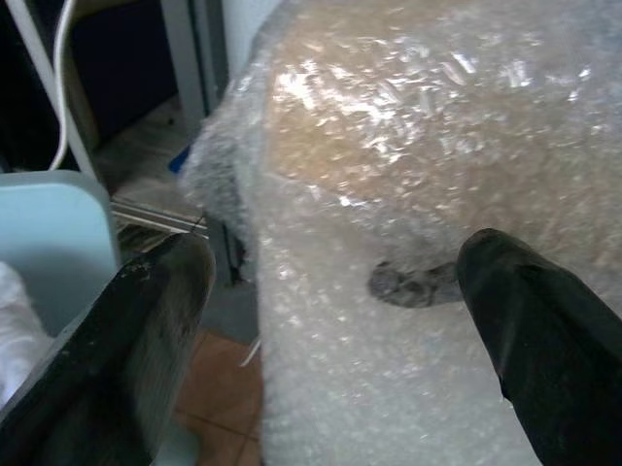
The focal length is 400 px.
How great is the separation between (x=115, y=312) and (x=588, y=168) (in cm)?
11.5

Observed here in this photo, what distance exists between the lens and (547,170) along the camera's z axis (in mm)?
105

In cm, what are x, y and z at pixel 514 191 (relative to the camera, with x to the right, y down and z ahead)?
(5.5, -1.1, 10.8)

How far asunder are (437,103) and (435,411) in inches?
4.84

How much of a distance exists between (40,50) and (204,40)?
0.509 metres

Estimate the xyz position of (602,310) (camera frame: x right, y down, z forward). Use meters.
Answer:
(0.048, 0.013, 0.065)

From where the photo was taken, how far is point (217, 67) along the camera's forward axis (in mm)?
716

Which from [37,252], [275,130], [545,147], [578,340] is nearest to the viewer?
[578,340]

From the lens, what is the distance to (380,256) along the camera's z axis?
0.132 meters

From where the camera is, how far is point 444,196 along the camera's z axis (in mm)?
113

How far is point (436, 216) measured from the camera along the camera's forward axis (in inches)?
4.60

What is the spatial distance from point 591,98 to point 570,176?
0.065 ft

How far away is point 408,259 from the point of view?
0.128 m

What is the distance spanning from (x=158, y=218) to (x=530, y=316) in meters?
1.221

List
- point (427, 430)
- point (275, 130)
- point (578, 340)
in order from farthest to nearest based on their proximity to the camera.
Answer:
1. point (427, 430)
2. point (275, 130)
3. point (578, 340)

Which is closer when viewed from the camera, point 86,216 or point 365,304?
point 365,304

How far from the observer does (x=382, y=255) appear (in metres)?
0.132

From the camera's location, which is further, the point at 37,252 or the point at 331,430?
the point at 37,252

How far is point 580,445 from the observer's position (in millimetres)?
62

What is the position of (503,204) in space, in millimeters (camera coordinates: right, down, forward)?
(53, -8, 110)

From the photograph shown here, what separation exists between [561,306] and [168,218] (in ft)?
3.995

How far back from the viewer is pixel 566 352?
63mm

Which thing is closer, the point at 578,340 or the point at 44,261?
the point at 578,340
